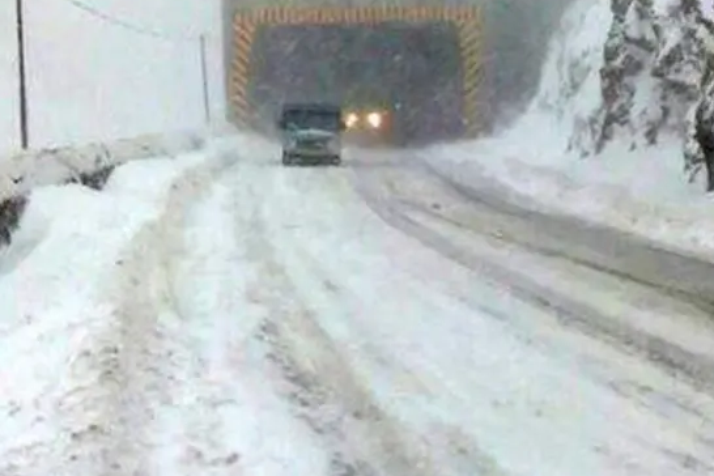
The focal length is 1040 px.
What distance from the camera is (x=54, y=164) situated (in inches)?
625

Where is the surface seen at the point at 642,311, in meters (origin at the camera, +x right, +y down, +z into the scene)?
(2.36, 0.61, 8.41)

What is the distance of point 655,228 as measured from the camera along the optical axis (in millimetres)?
14014

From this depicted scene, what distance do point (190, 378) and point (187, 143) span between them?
24.6m

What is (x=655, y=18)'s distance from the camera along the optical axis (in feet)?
68.4

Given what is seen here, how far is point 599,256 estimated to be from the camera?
11608 mm

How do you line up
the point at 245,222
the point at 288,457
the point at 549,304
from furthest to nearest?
the point at 245,222, the point at 549,304, the point at 288,457

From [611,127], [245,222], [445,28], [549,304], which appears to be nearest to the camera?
[549,304]

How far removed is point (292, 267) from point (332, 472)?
616 centimetres

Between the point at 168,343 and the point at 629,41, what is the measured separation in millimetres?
17370

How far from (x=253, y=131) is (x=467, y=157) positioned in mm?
14042

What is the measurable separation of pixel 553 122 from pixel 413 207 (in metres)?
15.7

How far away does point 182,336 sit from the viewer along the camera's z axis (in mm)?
7571

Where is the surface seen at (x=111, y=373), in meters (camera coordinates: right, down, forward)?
(-1.43, 0.80, 6.37)

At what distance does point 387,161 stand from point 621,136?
9.94 meters

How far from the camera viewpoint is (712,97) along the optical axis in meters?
16.1

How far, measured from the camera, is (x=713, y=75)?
1648 centimetres

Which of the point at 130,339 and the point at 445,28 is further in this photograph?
the point at 445,28

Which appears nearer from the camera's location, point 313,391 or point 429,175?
point 313,391

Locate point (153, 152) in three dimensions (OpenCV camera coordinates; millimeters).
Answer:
(-4813, -2064, 25607)

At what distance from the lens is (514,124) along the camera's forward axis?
37.9m

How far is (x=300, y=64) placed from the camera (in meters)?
42.1

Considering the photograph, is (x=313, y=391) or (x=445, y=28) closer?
(x=313, y=391)
